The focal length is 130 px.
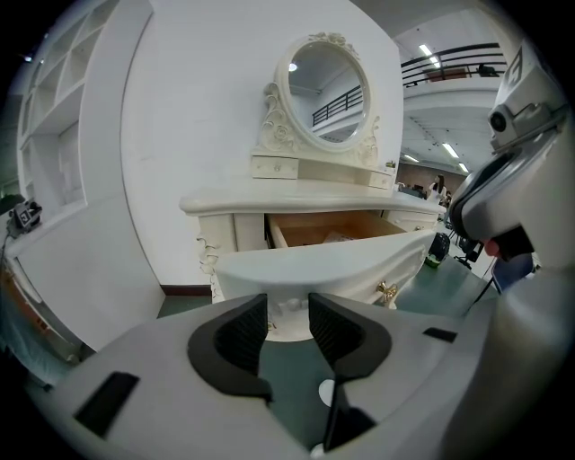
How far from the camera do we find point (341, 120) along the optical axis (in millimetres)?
557

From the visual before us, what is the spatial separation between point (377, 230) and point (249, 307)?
39.3 centimetres

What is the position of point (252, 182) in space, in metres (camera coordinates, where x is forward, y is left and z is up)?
(0.355, 0.100, 0.132)

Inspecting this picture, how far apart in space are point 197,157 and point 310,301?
0.67m

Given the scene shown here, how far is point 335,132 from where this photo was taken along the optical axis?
56.9 cm

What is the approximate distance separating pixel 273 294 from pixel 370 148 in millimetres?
866

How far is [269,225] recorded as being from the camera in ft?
0.89

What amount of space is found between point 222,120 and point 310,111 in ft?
1.32

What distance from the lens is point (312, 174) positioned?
580 millimetres

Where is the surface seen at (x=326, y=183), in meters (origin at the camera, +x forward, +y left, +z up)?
(0.467, -0.139, 0.170)

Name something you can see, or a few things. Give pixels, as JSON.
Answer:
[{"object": "oval mirror", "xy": [324, 82]}]

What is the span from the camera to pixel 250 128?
0.49 m

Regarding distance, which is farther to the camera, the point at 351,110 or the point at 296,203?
the point at 351,110

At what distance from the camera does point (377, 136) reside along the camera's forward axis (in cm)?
59.8

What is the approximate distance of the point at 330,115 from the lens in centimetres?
54.7

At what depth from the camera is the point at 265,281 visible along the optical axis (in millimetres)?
99

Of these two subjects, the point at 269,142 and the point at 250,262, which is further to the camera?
the point at 269,142

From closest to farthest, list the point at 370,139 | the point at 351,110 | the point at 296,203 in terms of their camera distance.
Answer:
the point at 296,203, the point at 351,110, the point at 370,139
